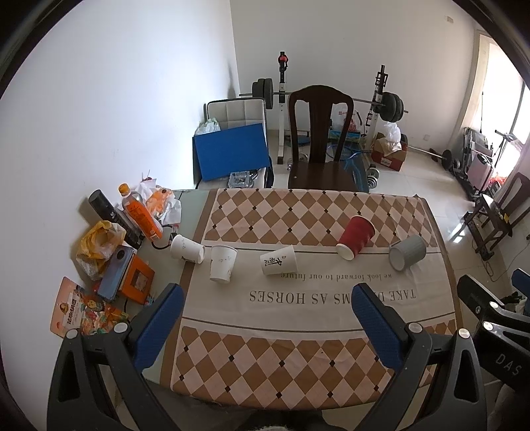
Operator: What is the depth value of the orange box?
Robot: 0.431 metres.
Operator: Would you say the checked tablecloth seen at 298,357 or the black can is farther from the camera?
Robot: The black can.
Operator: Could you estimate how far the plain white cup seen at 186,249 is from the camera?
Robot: 0.538 metres.
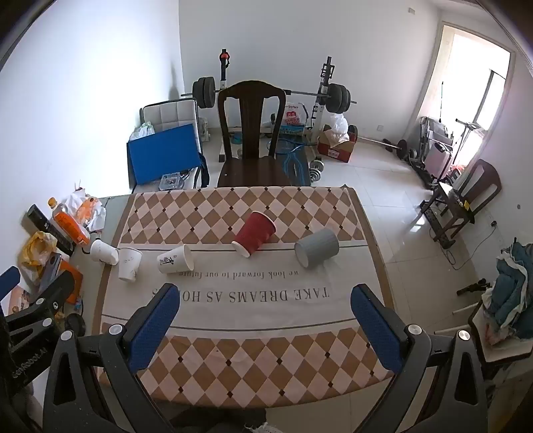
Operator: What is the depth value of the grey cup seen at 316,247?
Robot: 0.520 metres.
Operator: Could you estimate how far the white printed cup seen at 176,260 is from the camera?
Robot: 0.491 metres.
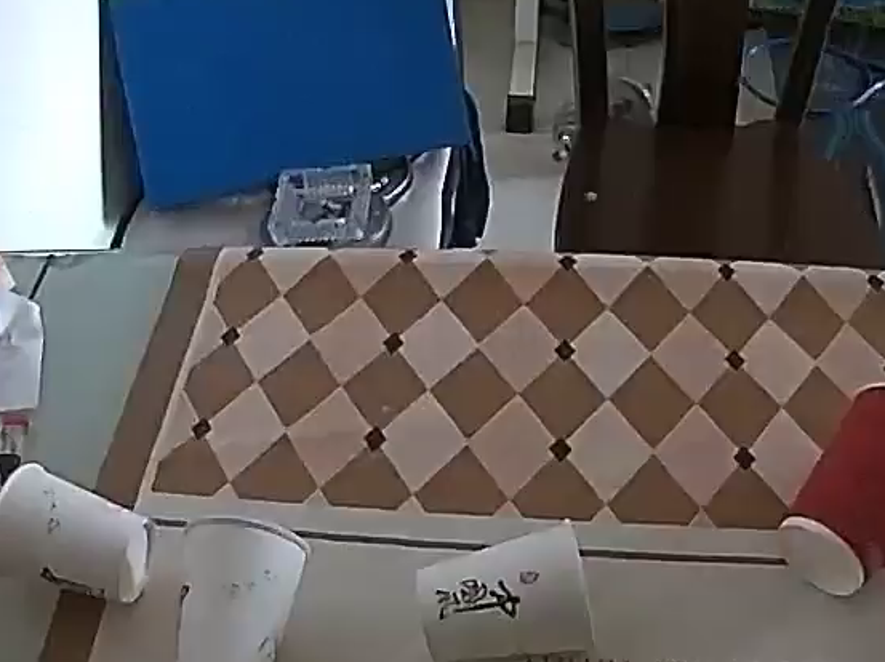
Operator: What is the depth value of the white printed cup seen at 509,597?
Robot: 0.507 metres.
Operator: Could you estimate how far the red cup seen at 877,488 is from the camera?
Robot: 0.523 metres.
